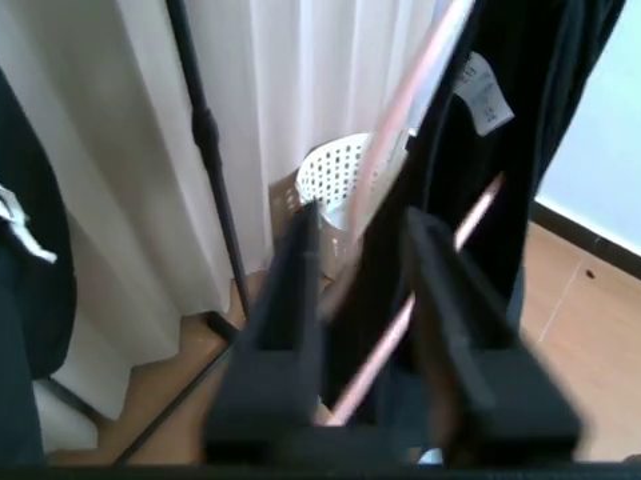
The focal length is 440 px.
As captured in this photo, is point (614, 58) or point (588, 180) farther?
point (588, 180)

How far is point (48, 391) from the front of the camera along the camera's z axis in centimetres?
85.5

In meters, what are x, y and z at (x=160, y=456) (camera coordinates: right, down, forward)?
(-0.390, 0.532, 1.067)

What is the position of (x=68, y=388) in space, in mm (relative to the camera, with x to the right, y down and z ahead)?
(-521, 309, 908)

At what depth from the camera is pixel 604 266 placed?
144.8 cm

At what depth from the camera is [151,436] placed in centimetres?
110.0

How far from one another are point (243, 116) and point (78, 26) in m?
0.368

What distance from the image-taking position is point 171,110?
2.446 ft

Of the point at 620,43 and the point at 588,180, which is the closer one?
the point at 620,43

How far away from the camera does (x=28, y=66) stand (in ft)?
1.892

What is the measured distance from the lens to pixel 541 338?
129.3 centimetres

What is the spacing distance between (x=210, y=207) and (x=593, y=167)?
1126 millimetres

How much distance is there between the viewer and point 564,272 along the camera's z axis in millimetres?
1437

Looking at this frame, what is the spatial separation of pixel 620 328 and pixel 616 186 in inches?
17.35

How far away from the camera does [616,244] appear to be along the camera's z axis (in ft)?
4.552

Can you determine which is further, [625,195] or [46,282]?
[625,195]

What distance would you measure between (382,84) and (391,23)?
18.0cm

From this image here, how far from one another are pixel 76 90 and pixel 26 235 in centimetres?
30.5

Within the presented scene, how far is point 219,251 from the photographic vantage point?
3.572 feet

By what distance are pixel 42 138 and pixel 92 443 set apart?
0.786m

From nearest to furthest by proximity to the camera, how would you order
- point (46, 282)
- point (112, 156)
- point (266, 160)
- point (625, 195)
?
point (46, 282), point (112, 156), point (266, 160), point (625, 195)

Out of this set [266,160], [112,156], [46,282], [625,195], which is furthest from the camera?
[625,195]

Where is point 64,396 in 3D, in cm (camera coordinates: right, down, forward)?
(-54.0, 33.3, 92.7)
